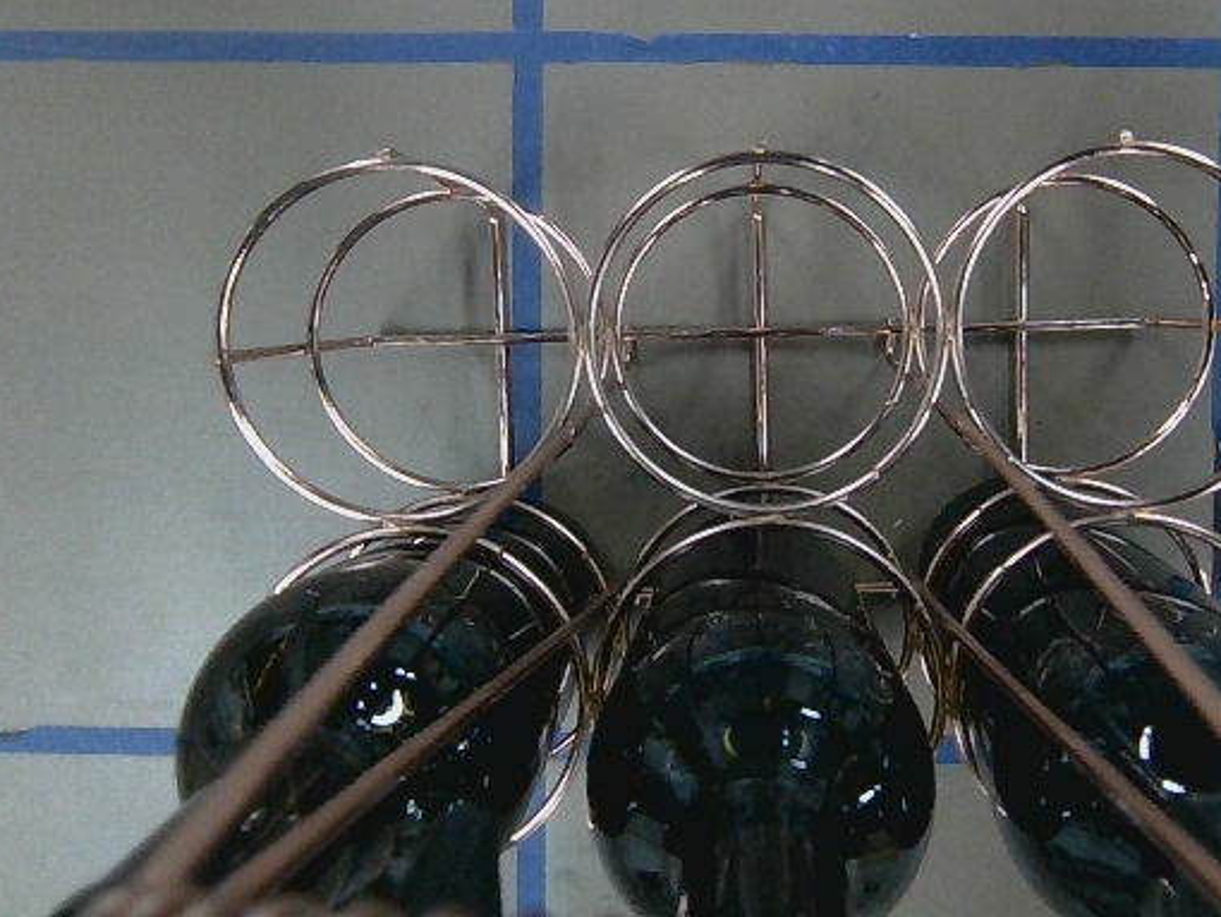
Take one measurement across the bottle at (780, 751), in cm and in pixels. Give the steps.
Physical size ~ 6.9 cm
Edge pixels: (599, 848), (903, 686)
Size in the image = sqrt((903 - 599)**2 + (848 - 686)**2) = 344 px
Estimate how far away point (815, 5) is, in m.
0.365
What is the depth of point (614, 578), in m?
0.380
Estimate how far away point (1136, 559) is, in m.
0.283
